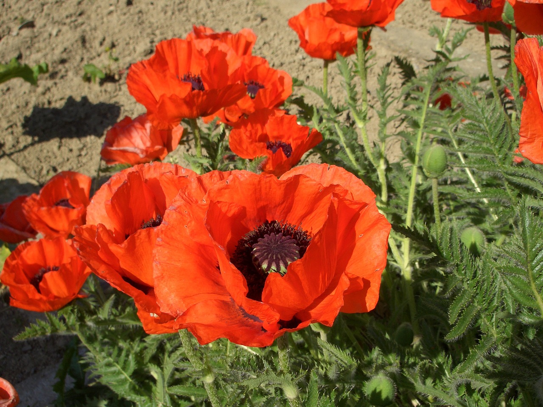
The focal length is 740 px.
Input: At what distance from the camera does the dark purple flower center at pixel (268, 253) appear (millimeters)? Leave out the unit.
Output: 452
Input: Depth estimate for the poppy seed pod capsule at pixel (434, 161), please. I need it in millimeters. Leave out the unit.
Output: 606
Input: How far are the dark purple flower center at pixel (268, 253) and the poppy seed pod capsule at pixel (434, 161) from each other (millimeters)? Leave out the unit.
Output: 215
